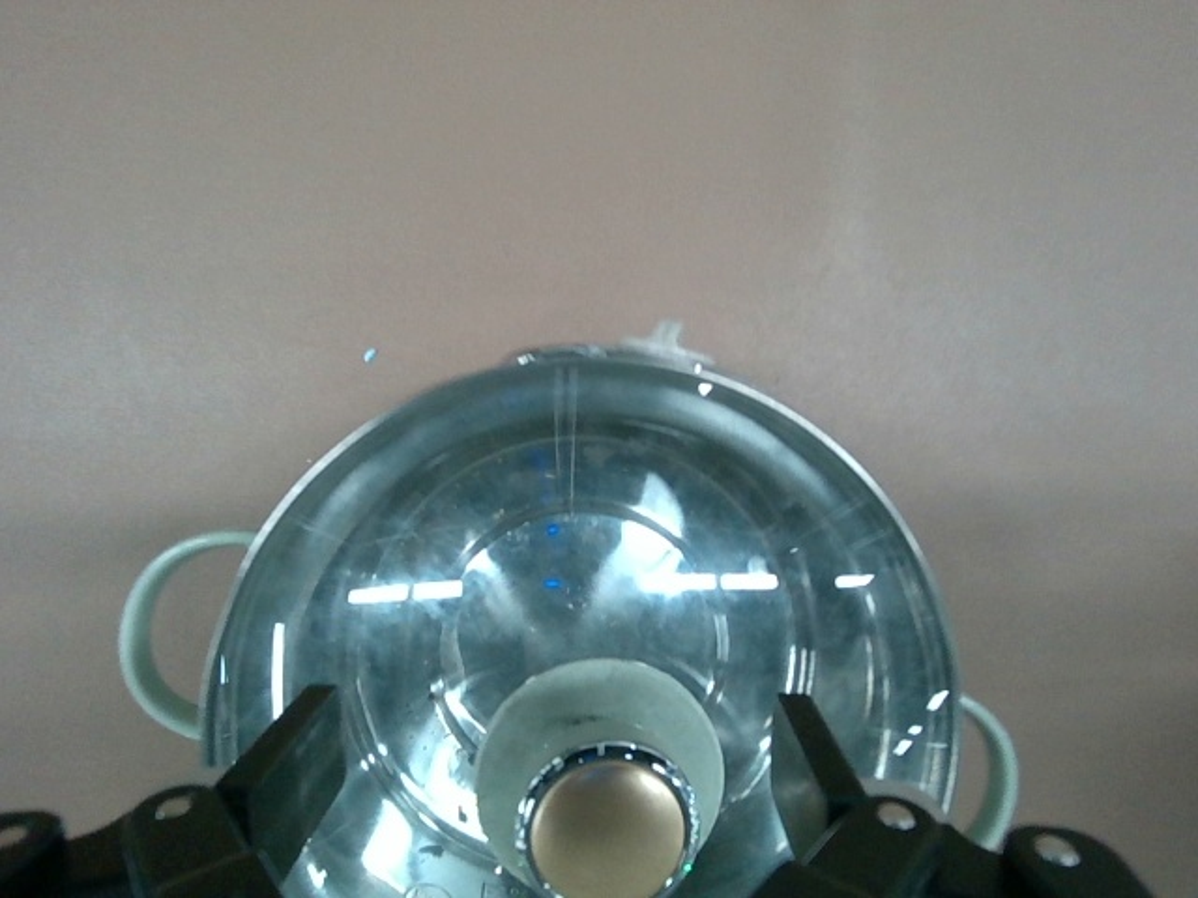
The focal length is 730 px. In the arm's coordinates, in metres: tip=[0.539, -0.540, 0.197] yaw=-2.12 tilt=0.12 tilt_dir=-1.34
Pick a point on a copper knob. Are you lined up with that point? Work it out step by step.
Copper knob: pixel (603, 827)
Where the gripper would land: (557, 696)
Error right in the image ≈ 0.010 m
Error up in the image ≈ -0.026 m
Image right, in the arm's axes = (cos(yaw), sin(yaw)) = (cos(-2.12), sin(-2.12)) = (-0.522, -0.853)
Image up, in the arm's axes = (-sin(yaw), cos(yaw)) = (0.853, -0.522)
Move = error right × image right + error up × image up = 0.010 × (-0.522, -0.853) + (-0.026) × (0.853, -0.522) = (-0.027, 0.005) m
New position = tip + move = (0.539, -0.540) + (-0.027, 0.005) = (0.512, -0.535) m
Distance to move = √((-0.027)² + 0.005²) = 0.027 m
Lined up (within 0.02 m)? 0.027 ≥ 0.02, so no
